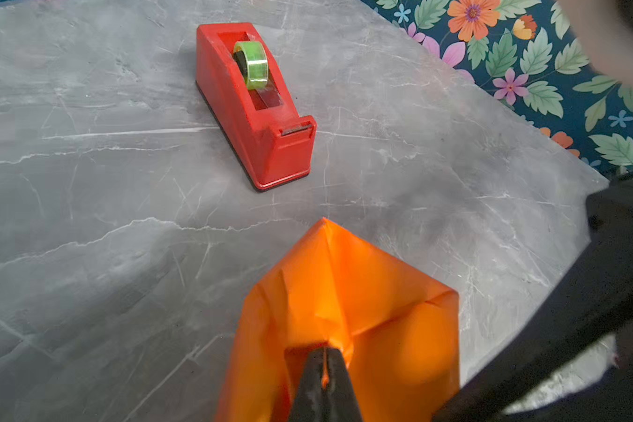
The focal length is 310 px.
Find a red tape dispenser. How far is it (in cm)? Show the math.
Position in the image: (240, 80)
Opposite edges: (211, 24), (298, 178)
Span in the image = sqrt((298 - 211)**2 + (178 - 24)**2) = 177 px
True span ~ 16.2 cm
Depth = focal length * true span / span in the image = 310 * 16.2 / 177 = 28.4 cm
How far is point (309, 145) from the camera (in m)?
0.289
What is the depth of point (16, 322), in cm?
19.2
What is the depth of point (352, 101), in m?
0.424
